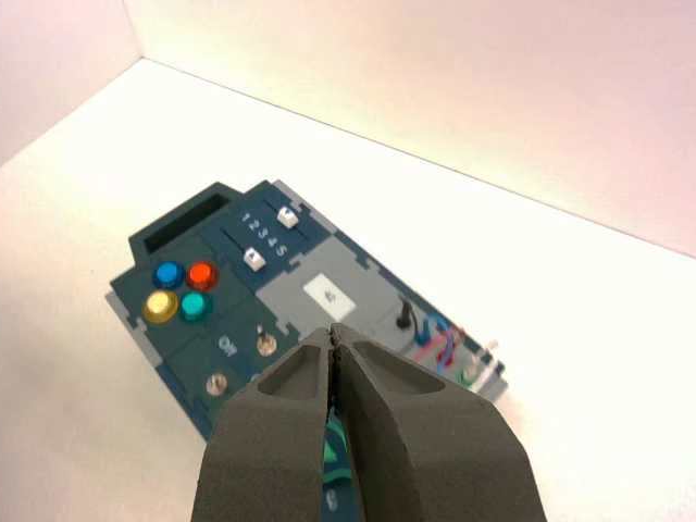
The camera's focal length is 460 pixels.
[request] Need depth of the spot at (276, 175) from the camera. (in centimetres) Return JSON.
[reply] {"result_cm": 63.8}
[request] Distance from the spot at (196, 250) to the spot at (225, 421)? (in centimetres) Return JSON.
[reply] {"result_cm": 40.3}
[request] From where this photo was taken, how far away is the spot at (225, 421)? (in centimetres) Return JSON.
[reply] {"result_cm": 7.6}
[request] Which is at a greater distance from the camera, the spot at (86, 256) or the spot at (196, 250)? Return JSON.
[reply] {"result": "spot at (86, 256)"}
